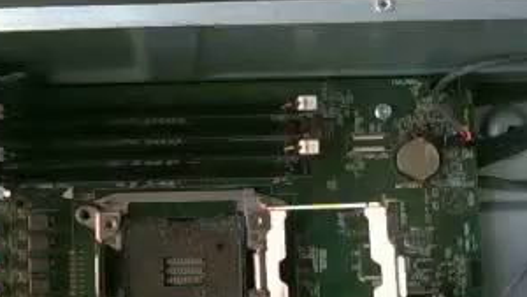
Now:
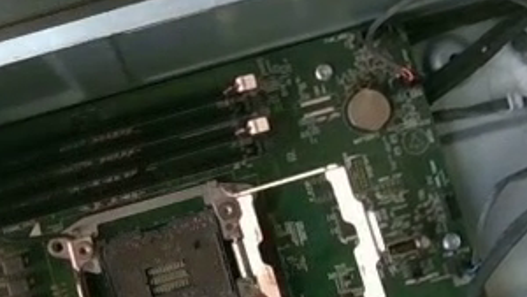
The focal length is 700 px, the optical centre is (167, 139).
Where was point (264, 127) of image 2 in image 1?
[314, 150]
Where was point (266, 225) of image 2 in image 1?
[291, 245]
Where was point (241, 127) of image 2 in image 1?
[291, 144]
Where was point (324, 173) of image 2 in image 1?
[363, 208]
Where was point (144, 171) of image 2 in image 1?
[186, 163]
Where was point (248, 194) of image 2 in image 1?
[282, 210]
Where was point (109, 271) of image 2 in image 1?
[129, 251]
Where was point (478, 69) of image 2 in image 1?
out of view
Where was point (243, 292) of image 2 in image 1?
out of view
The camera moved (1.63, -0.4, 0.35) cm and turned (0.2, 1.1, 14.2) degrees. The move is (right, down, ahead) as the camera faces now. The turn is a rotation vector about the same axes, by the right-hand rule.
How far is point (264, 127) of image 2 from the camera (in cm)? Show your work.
Same point in image 1: (314, 150)
Lens distortion: small
Corrected for the turn = (314, 150) rotated by (-0.2, -1.1, -14.2) degrees = (299, 118)
Shift in x = 299 - 264 = 35 px
Pixels from centre = 299 - 167 = 132 px
Depth = (focal length * move right - pixels from centre * move ahead) / shift = (700 * 1.63 - 132 * 0.35) / 35 = (1141 - 46.2) / 35 = 1094.8 / 35 = 31.3 cm
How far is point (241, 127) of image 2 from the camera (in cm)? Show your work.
Same point in image 1: (291, 144)
Lens distortion: small
Corrected for the turn = (291, 144) rotated by (-0.2, -1.1, -14.2) degrees = (275, 118)
Shift in x = 275 - 241 = 34 px
Pixels from centre = 275 - 167 = 108 px
Depth = (focal length * move right - pixels from centre * move ahead) / shift = (700 * 1.63 - 108 * 0.35) / 34 = (1141 - 37.8) / 34 = 1103.2 / 34 = 32.4 cm
